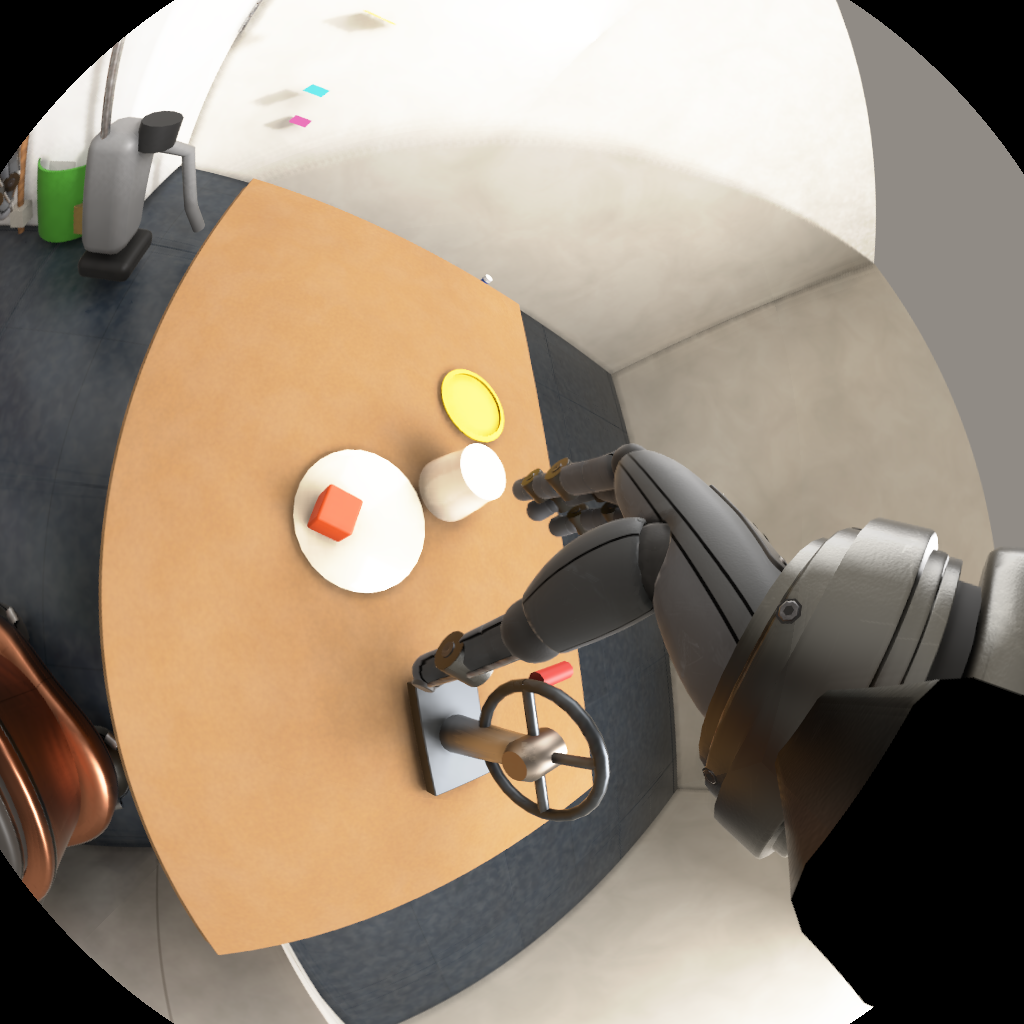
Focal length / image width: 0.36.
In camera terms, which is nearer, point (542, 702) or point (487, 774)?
point (487, 774)

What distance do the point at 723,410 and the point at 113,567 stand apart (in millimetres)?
3011

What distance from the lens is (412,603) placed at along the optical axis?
37.5 cm

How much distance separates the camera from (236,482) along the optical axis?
0.267 m

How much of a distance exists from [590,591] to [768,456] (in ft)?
8.973

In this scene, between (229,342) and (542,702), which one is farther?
(542,702)

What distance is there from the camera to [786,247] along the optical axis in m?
1.511

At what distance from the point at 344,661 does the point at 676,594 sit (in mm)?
327

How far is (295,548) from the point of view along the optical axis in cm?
29.8

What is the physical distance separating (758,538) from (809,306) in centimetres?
321.4

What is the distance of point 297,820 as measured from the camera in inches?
8.22

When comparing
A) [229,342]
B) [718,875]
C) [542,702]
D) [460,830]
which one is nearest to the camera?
[229,342]

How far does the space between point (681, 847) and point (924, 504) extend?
2668mm

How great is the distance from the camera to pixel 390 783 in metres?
0.288

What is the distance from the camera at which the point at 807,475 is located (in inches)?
75.63

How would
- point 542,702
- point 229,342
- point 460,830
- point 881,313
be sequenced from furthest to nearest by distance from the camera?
point 881,313 > point 542,702 > point 460,830 > point 229,342

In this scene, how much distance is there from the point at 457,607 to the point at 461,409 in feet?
0.884

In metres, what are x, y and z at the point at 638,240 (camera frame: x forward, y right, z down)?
(1.650, 0.732, -1.571)

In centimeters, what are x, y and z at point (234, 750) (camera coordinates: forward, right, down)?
(19.9, -22.9, 19.7)

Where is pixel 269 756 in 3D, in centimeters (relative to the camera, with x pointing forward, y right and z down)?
(21.9, -20.7, 20.9)

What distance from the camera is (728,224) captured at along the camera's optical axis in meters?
1.444

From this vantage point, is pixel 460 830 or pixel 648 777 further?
pixel 648 777

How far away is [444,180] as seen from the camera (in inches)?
47.68
